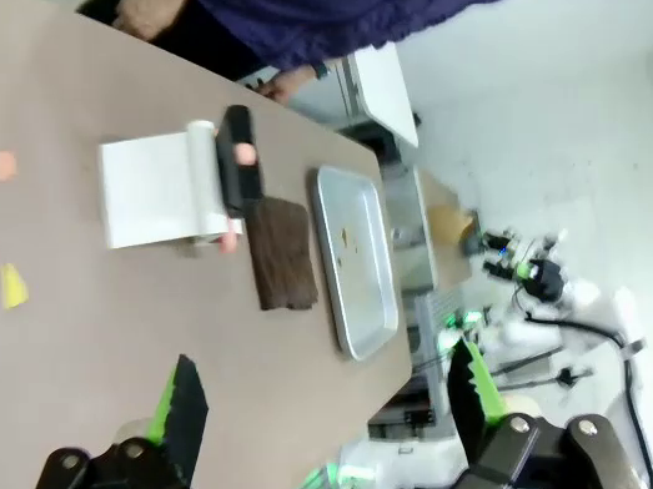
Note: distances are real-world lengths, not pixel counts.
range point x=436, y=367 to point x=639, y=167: 2.93 m.
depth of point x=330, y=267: 0.78 m.
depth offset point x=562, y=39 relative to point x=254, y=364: 2.59 m.
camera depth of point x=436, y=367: 2.11 m.
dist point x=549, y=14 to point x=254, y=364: 3.48 m.
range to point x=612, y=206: 3.50 m.
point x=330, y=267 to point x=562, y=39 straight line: 3.53 m.
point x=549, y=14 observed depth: 2.84 m.
